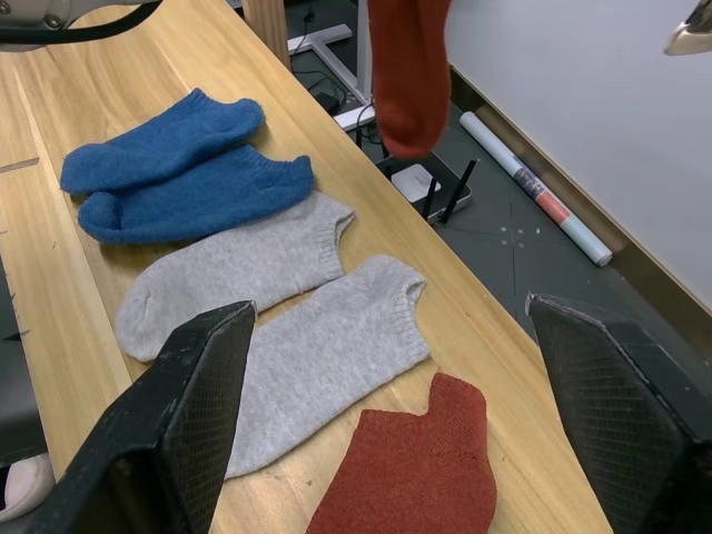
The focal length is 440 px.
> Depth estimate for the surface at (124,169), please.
360 mm
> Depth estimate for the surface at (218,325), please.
82 mm
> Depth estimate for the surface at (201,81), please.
458 mm
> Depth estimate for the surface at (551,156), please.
1151 mm
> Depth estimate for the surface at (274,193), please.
352 mm
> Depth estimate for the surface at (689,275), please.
931 mm
